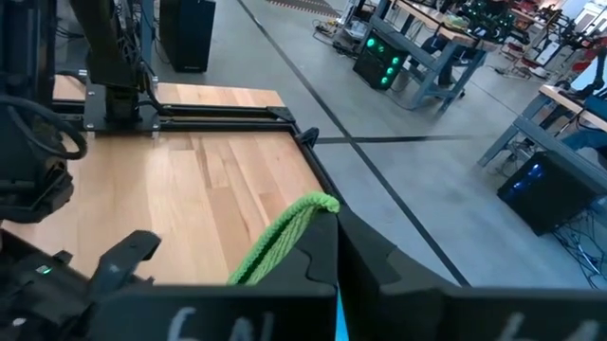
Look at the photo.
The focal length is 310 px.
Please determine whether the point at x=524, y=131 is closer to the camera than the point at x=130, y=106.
no

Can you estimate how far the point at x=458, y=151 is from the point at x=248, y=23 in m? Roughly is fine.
Around 2.6 meters.

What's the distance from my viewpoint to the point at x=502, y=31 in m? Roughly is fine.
The depth is 2.9 meters.

